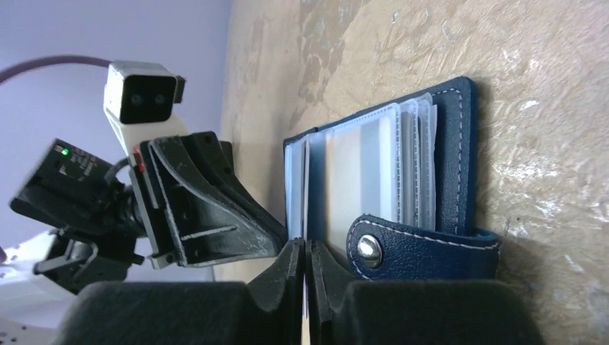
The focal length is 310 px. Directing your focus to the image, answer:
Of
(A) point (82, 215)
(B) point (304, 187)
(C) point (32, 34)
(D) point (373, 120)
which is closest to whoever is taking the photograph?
(D) point (373, 120)

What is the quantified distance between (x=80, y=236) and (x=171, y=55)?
0.53 m

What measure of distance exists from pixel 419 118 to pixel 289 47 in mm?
191

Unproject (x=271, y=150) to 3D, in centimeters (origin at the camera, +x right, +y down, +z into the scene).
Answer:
(-3.7, -2.5, 29.3)

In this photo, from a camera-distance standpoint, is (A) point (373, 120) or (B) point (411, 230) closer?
(B) point (411, 230)

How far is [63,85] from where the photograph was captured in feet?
2.09

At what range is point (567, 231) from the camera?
6.6 cm

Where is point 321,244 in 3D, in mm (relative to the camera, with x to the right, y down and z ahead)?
(5, 28, 130)

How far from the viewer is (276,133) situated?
282 mm

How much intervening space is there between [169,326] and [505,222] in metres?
0.08

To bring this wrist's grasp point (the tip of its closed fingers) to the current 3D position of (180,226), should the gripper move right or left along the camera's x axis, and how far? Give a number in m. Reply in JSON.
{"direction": "left", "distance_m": 0.094}

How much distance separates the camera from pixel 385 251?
10.0 cm

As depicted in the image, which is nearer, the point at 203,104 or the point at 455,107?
the point at 455,107

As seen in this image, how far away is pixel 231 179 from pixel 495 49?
197 mm

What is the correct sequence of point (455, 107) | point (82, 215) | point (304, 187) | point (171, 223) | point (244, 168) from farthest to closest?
point (244, 168), point (82, 215), point (171, 223), point (304, 187), point (455, 107)

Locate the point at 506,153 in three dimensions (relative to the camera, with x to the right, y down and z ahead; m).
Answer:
(0.050, -0.006, 0.079)

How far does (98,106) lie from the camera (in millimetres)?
668

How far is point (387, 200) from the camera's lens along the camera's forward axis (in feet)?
0.36

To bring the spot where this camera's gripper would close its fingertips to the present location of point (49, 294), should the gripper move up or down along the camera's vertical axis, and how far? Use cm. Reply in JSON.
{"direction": "down", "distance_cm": 9.5}

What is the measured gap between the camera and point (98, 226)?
27.7 cm

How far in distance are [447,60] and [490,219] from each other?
0.05 metres

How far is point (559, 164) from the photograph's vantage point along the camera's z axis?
68 millimetres

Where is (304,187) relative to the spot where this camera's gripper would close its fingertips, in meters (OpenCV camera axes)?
(-0.002, -0.020, 0.028)

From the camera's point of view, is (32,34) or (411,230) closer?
(411,230)

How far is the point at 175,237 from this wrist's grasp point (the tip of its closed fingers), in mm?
129

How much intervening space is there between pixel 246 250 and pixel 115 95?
15.1 centimetres

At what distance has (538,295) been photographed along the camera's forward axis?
70mm
